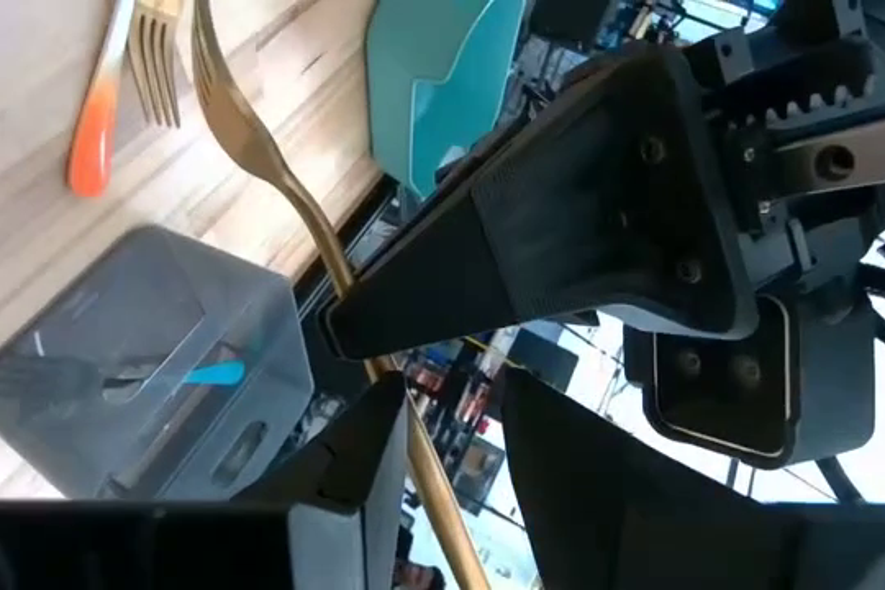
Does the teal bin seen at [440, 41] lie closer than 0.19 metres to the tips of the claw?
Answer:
No
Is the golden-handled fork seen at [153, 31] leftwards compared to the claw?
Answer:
Yes
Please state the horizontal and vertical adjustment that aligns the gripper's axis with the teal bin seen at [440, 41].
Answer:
Right by 0.010 metres; up by 0.093 metres
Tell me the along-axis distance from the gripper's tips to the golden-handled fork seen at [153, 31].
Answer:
Around 0.157 metres
